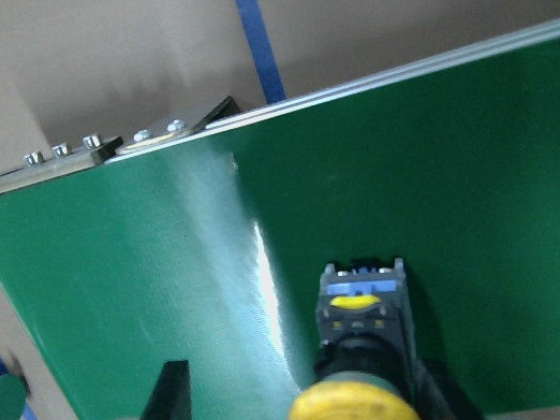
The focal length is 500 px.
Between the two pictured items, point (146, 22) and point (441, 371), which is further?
point (146, 22)

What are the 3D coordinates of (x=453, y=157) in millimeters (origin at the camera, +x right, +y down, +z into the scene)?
(60, -18, 174)

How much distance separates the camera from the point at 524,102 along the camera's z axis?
163mm

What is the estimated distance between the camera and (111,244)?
0.206m

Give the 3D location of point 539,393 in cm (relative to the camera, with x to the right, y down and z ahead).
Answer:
(10.6, 7.5, 20.7)

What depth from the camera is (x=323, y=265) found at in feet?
0.647

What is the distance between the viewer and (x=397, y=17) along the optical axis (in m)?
0.222

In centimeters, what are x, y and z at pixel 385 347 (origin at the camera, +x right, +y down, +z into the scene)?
(3.3, 4.3, 15.7)

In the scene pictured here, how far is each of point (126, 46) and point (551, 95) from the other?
0.618 feet

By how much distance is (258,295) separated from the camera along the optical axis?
20.7cm

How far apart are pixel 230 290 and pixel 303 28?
12.4cm

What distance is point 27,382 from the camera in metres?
0.347

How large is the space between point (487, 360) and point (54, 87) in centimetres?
24.3

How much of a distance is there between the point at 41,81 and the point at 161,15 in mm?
75

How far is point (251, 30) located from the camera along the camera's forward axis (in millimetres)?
232

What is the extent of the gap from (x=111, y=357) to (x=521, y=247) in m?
0.182

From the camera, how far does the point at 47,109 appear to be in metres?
0.260

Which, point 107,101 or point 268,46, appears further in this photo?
point 107,101

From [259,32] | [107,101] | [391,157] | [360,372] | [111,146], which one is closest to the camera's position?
[360,372]

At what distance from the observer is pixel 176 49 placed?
0.786 feet

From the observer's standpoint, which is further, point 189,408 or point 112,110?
point 112,110

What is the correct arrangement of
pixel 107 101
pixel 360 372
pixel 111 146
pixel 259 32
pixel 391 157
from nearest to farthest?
pixel 360 372, pixel 391 157, pixel 111 146, pixel 259 32, pixel 107 101

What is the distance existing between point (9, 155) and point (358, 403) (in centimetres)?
23.7
